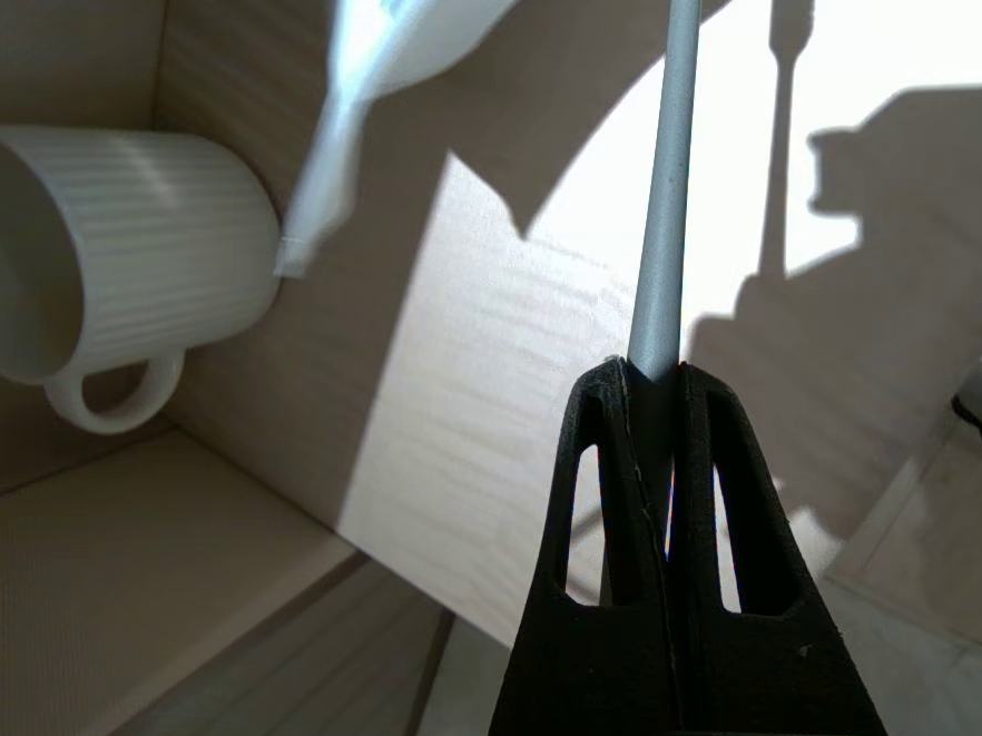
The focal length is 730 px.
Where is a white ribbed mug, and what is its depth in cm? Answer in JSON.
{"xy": [86, 268], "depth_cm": 23.6}
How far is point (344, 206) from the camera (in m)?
0.30
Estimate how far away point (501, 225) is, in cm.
27.9
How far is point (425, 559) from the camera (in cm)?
34.5
